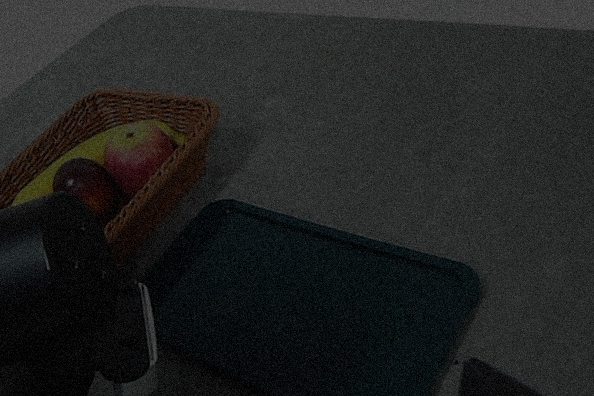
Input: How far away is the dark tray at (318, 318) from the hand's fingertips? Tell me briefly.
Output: Roughly 346 mm.
